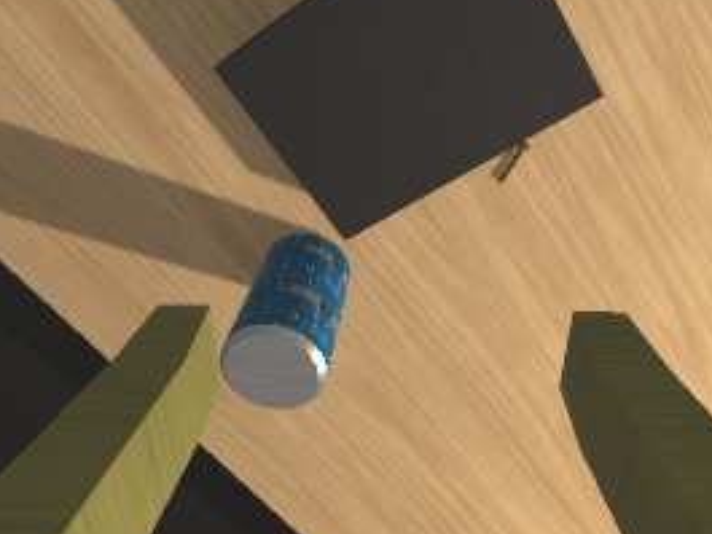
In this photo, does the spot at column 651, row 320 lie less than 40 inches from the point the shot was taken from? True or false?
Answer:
True.
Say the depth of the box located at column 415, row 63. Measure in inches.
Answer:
Roughly 14.1 inches from the viewpoint.
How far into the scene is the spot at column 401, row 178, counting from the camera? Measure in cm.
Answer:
Around 39.6 centimeters.
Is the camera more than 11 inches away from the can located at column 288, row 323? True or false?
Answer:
True.
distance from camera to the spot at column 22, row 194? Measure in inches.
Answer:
That's 19.3 inches.
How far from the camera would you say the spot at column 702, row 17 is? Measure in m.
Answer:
Roughly 0.369 meters from the viewpoint.
